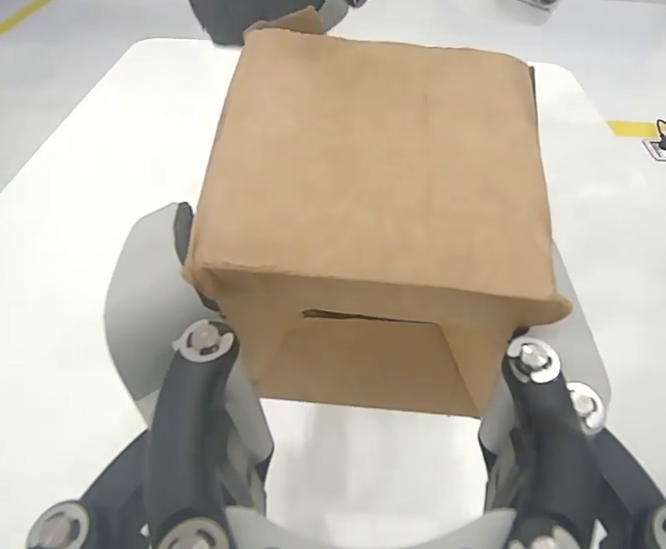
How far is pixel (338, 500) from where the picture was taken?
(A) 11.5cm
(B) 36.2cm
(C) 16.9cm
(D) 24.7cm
(D) 24.7cm
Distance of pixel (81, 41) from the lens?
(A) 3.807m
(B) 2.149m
(B) 2.149m
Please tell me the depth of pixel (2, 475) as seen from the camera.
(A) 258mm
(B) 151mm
(A) 258mm
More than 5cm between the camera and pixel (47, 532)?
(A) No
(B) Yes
(B) Yes
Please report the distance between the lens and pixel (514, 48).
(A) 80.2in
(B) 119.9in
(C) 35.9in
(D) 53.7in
(A) 80.2in
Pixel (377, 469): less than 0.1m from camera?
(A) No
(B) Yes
(A) No
